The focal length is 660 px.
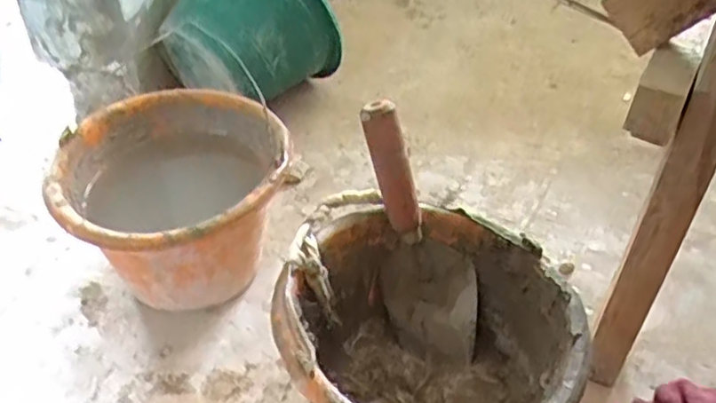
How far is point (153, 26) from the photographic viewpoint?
0.930 metres

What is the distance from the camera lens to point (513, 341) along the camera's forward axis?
23.76 inches

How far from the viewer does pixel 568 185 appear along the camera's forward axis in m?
0.913

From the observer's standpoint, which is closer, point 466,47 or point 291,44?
point 291,44

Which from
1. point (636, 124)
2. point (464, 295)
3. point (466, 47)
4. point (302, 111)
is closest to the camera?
point (636, 124)

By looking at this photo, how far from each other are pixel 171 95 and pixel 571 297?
18.89 inches

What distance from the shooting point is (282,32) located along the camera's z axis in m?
0.895

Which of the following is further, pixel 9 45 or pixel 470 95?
pixel 470 95

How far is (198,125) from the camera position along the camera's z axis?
776mm

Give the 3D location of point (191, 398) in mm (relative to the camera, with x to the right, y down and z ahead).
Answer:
(-165, 195, 659)

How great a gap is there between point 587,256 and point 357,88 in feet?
1.515

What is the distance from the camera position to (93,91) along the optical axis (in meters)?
0.957

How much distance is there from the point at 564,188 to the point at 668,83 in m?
0.422

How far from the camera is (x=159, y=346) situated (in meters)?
0.708

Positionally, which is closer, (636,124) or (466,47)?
(636,124)

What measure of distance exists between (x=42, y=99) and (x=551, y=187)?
71.9 centimetres

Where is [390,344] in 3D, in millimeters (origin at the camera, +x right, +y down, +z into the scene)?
(32, 140, 649)

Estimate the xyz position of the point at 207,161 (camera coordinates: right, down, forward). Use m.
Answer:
(-0.188, -0.050, 0.829)

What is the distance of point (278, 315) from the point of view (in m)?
0.522

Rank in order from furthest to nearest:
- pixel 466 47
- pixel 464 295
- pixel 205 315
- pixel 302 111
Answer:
pixel 466 47
pixel 302 111
pixel 205 315
pixel 464 295

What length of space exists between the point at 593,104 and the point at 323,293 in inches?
26.01

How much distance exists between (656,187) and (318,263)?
11.51 inches

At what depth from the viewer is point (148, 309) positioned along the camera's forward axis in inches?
29.09
